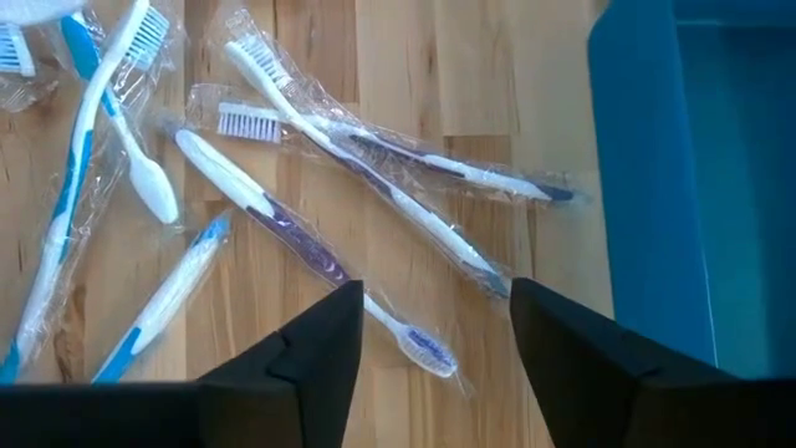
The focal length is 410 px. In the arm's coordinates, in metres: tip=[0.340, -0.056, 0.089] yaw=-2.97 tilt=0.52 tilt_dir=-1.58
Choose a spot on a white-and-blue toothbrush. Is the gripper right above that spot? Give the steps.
White-and-blue toothbrush: at (147, 174)
Going straight down, the gripper lands at: (407, 290)
Gap right in the picture ≈ -0.121 m
Gap up in the picture ≈ 0.050 m
Picture right, in the arm's axes = (cos(yaw), sin(yaw)) = (cos(-2.97), sin(-2.97)) = (-0.985, -0.171)
Picture up, in the arm's axes = (-sin(yaw), cos(yaw)) = (0.171, -0.985)
Move = gap right × picture right + gap up × picture up = -0.121 × (-0.985, -0.171) + 0.050 × (0.171, -0.985) = (0.128, -0.029) m
Target = tip + move = (0.340, -0.056) + (0.128, -0.029) = (0.468, -0.085) m
Distance to move = √(0.128² + (-0.029)²) = 0.131 m
Lined up (within 0.02 m)? 0.131 ≥ 0.02, so no
